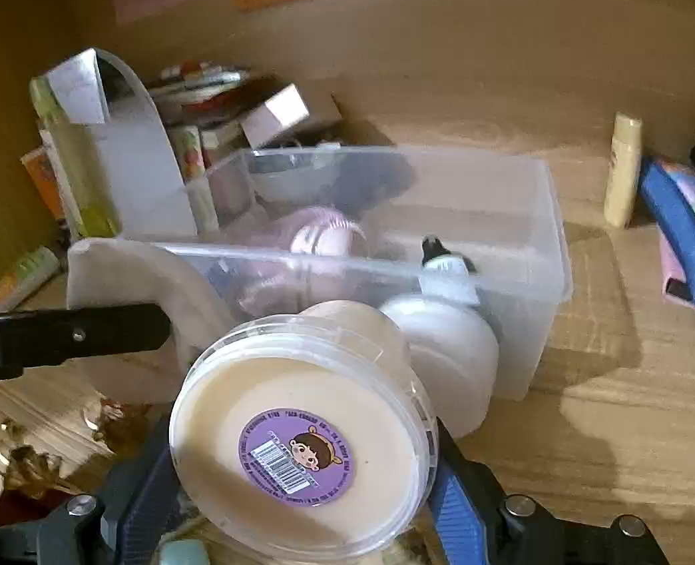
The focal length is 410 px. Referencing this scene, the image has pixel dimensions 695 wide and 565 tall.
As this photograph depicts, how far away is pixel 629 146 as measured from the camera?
0.275 m

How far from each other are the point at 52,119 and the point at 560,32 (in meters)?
0.504

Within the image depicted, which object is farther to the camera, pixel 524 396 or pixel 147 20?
pixel 147 20

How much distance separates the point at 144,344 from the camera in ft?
0.481

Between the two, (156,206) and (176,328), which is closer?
(176,328)

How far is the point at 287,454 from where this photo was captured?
0.279 ft

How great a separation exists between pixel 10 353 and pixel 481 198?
0.301 metres

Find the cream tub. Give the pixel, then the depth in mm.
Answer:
(298,445), 84 mm

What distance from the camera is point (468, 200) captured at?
0.303 meters

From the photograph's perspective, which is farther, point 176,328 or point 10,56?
point 10,56

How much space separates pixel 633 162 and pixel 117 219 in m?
0.536

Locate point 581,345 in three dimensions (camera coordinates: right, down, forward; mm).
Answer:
(144, 34, 220)

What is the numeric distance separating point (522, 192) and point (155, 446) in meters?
0.283

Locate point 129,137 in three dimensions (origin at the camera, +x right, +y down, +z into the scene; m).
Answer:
(-0.213, -0.151, 0.354)

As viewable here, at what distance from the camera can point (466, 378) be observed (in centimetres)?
15.5

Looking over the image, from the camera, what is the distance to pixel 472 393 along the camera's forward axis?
6.18 inches

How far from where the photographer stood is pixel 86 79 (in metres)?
0.273

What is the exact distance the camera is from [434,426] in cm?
9.1
